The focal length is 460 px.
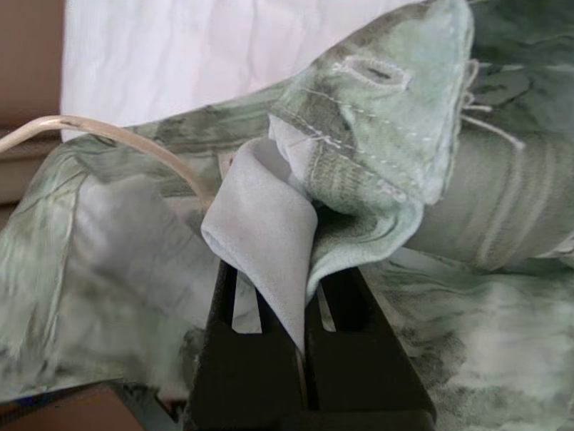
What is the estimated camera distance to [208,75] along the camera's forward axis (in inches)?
19.63

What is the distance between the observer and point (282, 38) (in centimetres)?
43.7

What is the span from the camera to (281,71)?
0.442 metres

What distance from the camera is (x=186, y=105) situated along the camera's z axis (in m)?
0.527
